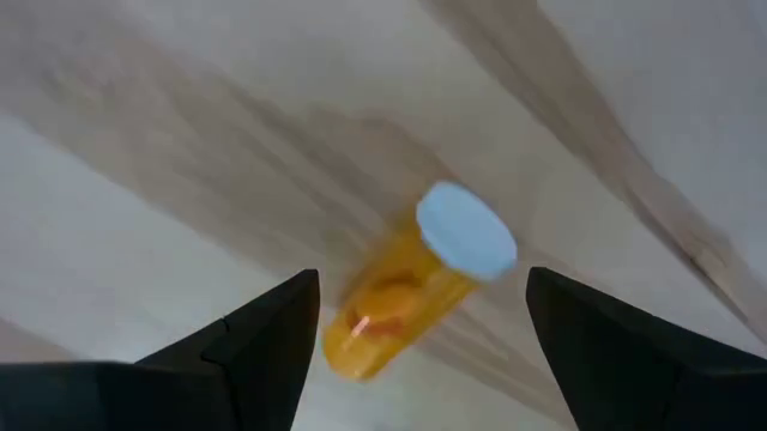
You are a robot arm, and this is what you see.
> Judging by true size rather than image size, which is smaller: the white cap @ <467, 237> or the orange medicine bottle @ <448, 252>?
white cap
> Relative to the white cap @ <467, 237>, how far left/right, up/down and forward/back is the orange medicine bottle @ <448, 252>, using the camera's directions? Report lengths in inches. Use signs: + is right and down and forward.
[-0.2, 0.2, 0.0]
